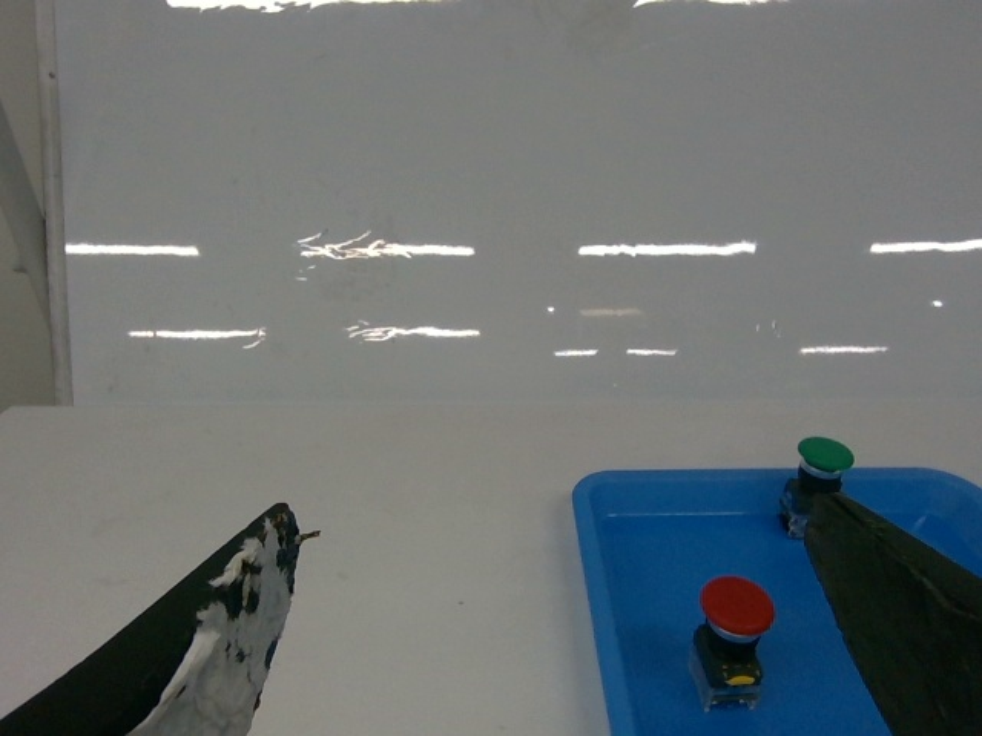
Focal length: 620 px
(1) How far left or right should I steer the arm to line up with the red button @ x=738, y=606?
Solution: right 11.7 centimeters
(2) What is the projected distance from the fingertips to the red button @ x=738, y=606 along the approach direction?
Solution: 14.6 centimeters
(3) In the wrist image, what vertical offset does the red button @ x=738, y=606 have from the end effector's pointing axis?
Solution: down 19.8 centimeters
